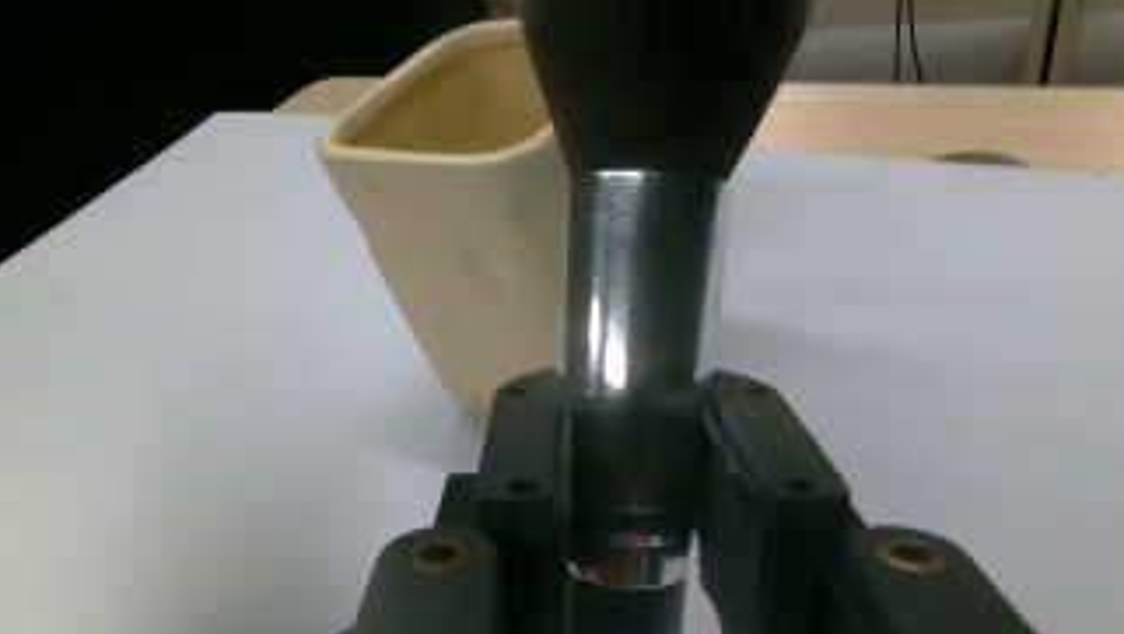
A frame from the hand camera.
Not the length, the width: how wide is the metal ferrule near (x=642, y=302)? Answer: Looks like 1.5 centimeters.
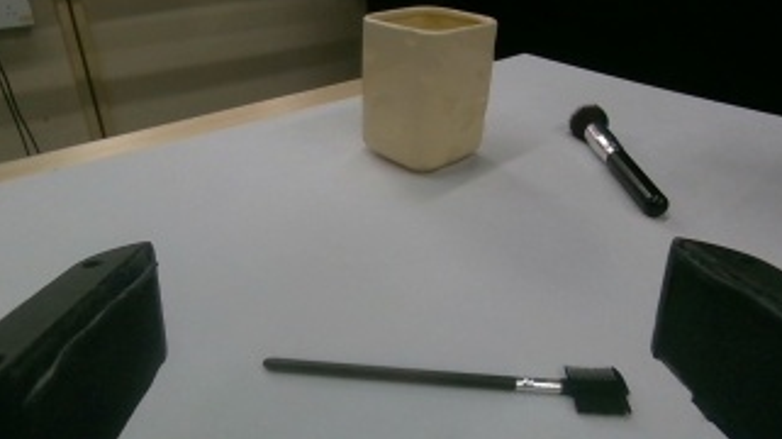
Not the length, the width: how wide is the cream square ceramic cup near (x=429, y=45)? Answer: Looks like 9.4 centimeters.
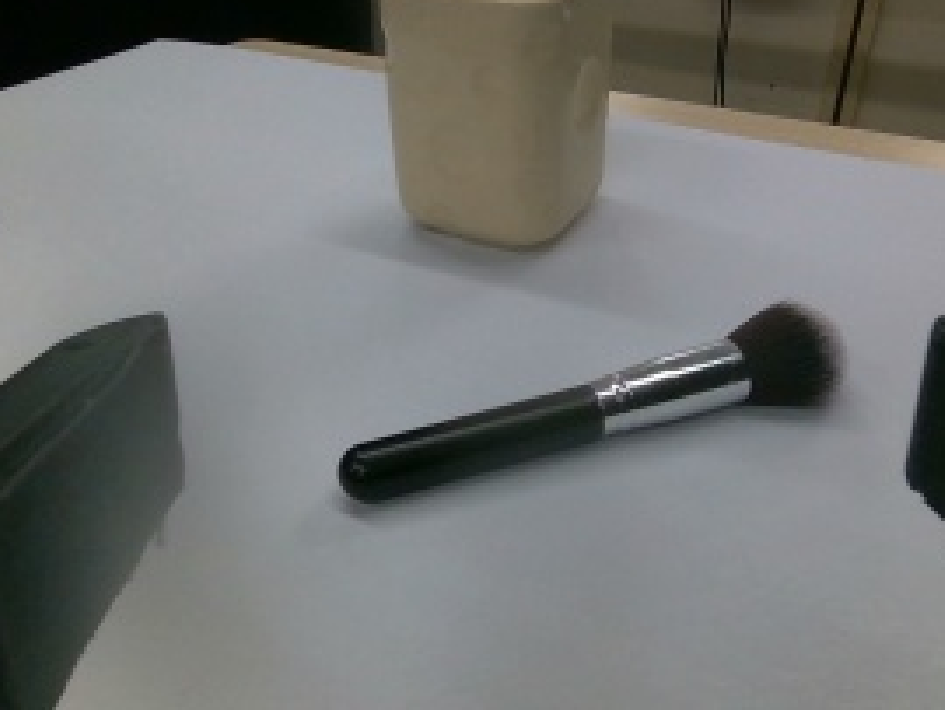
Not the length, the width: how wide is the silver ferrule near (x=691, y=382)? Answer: Looks like 1.8 centimeters.
